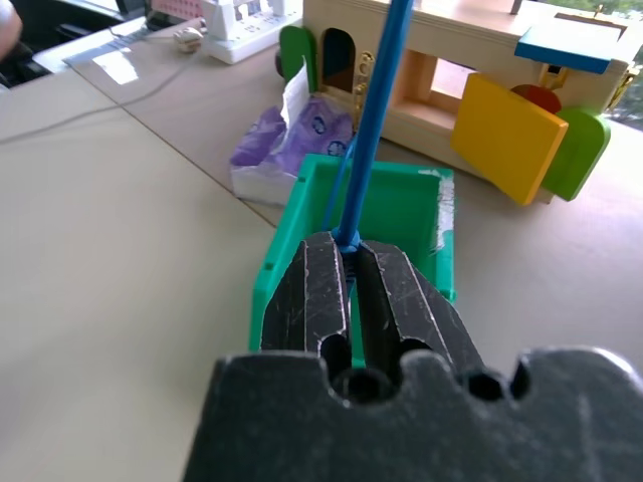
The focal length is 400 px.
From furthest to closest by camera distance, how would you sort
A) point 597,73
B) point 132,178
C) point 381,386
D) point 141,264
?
1. point 132,178
2. point 141,264
3. point 597,73
4. point 381,386

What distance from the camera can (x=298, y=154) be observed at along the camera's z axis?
0.376m

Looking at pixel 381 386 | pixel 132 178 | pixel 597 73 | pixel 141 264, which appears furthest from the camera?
pixel 132 178

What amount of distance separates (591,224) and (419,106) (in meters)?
0.211

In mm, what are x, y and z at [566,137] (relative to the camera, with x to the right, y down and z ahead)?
(199, -83, 313)

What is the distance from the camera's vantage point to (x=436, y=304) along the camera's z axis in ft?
0.241

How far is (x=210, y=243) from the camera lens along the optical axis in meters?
0.371

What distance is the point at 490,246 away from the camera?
1.186ft

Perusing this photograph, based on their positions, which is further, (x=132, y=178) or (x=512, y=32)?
(x=132, y=178)

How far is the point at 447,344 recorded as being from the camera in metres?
0.065

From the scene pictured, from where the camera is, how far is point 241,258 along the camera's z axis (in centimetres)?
35.8

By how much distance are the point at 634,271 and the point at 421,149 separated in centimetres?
22.3

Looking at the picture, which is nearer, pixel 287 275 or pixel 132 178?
pixel 287 275

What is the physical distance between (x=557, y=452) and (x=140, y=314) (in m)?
0.322

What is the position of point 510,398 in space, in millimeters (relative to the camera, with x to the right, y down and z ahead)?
(28, 22, 56)

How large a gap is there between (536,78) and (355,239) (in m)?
0.296

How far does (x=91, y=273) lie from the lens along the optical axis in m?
0.347

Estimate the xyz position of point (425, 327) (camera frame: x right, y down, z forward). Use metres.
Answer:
(0.019, 0.015, 0.067)

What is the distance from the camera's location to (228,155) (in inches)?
18.17

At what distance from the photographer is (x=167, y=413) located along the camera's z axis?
26.6 cm

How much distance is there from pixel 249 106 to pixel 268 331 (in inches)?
20.13

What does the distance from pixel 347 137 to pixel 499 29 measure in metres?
0.162

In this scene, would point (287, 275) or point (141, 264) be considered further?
point (141, 264)
